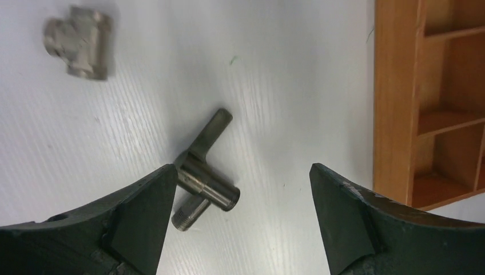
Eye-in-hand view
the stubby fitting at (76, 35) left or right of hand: Left
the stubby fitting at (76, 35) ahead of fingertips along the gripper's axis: 7.8 centimeters
